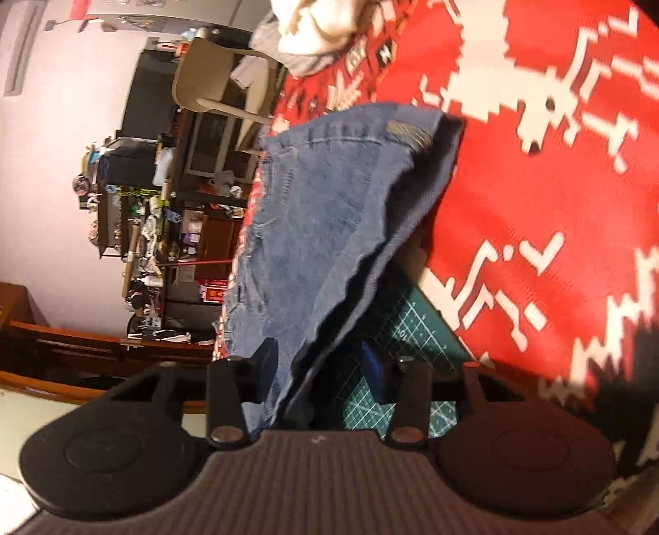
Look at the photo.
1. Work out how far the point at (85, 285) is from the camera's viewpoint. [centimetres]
Estimated at 199.3cm.
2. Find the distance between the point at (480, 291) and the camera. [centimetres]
10.4cm or so.
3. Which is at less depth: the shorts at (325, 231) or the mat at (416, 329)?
The mat is nearer the lens.
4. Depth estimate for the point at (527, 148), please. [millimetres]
Roughly 85mm from the viewpoint.
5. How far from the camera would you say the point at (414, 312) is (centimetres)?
The point at (414, 312) sits about 13.5cm away.
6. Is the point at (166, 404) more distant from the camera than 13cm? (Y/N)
N
